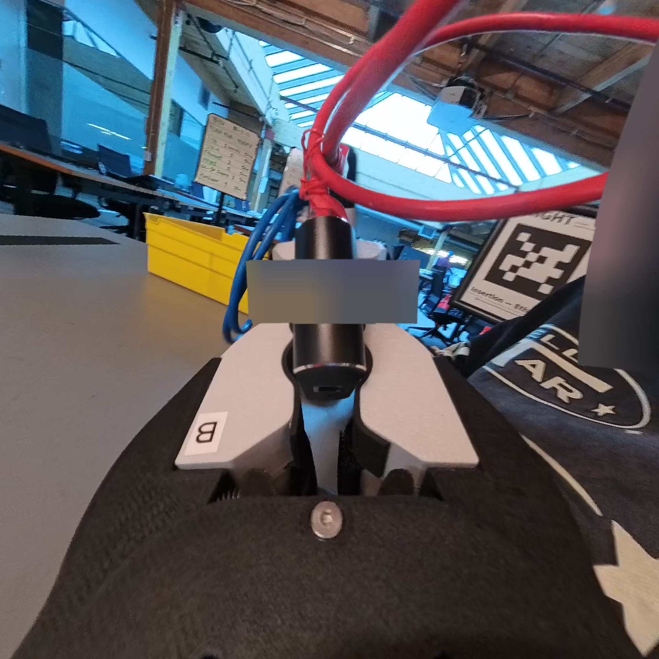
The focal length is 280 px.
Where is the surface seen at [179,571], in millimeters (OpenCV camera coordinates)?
(-24, 38, 43)

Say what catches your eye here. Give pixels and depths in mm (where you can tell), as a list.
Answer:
- tabletop (89, 321): 296 mm
- red cord (321, 199)

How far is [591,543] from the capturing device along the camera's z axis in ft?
0.421

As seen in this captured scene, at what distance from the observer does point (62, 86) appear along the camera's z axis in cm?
375.7

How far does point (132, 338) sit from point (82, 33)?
6.139 metres

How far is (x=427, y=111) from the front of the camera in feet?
15.101

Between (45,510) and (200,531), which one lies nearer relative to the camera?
(200,531)

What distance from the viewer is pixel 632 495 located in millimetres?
132

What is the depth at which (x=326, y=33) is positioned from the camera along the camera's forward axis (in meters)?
3.334

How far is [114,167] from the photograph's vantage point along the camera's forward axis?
322.1 cm

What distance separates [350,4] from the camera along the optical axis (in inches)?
127.96

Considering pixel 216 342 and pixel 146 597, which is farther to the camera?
pixel 216 342

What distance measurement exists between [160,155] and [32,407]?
5026mm

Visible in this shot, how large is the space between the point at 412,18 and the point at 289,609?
0.125m

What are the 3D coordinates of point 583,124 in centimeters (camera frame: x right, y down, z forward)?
(315.7, -255.5, 343.9)

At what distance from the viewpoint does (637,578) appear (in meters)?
0.114

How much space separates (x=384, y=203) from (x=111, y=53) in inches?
257.36

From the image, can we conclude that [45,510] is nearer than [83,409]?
Yes
